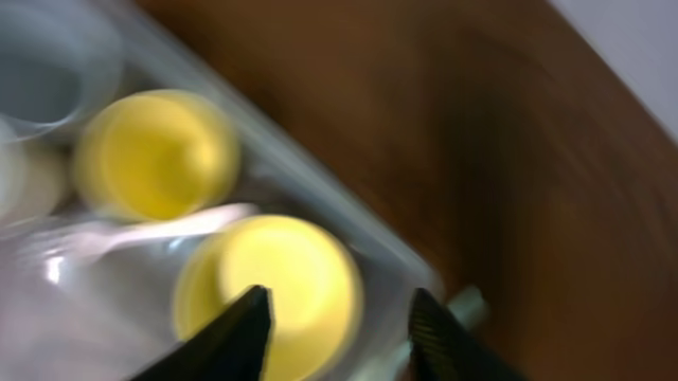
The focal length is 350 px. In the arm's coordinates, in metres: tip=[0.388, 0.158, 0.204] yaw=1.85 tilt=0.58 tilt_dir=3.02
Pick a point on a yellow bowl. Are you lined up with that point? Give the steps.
Yellow bowl: at (277, 253)
Where the gripper would land: (280, 255)
Error right in the image ~ -0.003 m
Error up in the image ~ 0.002 m
Image right, in the arm's axes = (cos(yaw), sin(yaw)) = (cos(1.85), sin(1.85)) = (-0.276, 0.961)
Image up, in the arm's axes = (-sin(yaw), cos(yaw)) = (-0.961, -0.276)
Move = error right * image right + error up * image up = -0.003 * (-0.276, 0.961) + 0.002 * (-0.961, -0.276) = (-0.001, -0.003) m
New position = tip + move = (0.388, 0.158) + (-0.001, -0.003) = (0.387, 0.155) m
Length of the move = sqrt((-0.001)**2 + (-0.003)**2) = 0.003 m
Lined up (within 0.02 m)? 0.003 < 0.02, so yes
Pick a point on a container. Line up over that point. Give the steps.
Container: at (86, 315)
Where the gripper would land: (280, 255)
Error right in the image ~ -0.147 m
Error up in the image ~ -0.047 m
Image right, in the arm's axes = (cos(yaw), sin(yaw)) = (cos(1.85), sin(1.85)) = (-0.276, 0.961)
Image up, in the arm's axes = (-sin(yaw), cos(yaw)) = (-0.961, -0.276)
Move = error right * image right + error up * image up = -0.147 * (-0.276, 0.961) + (-0.047) * (-0.961, -0.276) = (0.086, -0.128) m
New position = tip + move = (0.388, 0.158) + (0.086, -0.128) = (0.474, 0.030) m
Length of the move = sqrt(0.086**2 + (-0.128)**2) = 0.154 m
Lined up before moving (within 0.02 m)? 0.154 >= 0.02, so no
